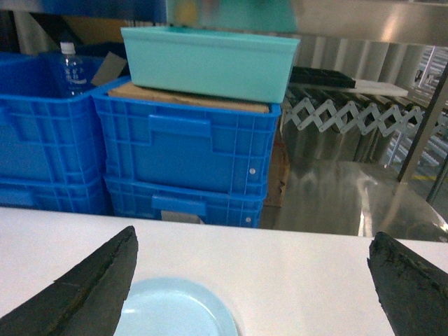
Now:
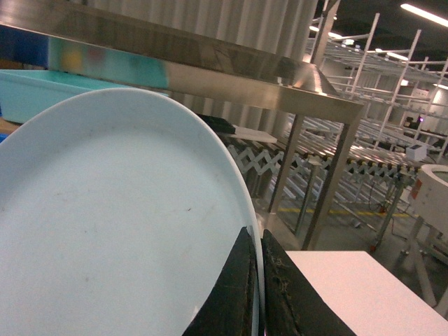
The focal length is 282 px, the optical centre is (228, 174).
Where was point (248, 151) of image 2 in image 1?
[373, 108]
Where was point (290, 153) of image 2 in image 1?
[437, 109]
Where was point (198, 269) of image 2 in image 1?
out of view
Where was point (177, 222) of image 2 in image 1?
out of view
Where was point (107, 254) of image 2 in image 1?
out of view
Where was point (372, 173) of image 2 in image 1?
out of view
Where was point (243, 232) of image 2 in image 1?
on the gripper
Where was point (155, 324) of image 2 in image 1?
out of view
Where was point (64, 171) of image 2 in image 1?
out of view
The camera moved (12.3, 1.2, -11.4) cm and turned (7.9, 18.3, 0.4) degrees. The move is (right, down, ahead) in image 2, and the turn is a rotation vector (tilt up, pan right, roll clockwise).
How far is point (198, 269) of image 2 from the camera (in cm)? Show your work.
Match in image 1: out of view, so can't triangulate
Depth by eye ≈ 10.5 cm
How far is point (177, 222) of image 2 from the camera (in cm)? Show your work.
Match in image 1: out of view, so can't triangulate
Depth by eye ≈ 12.3 cm
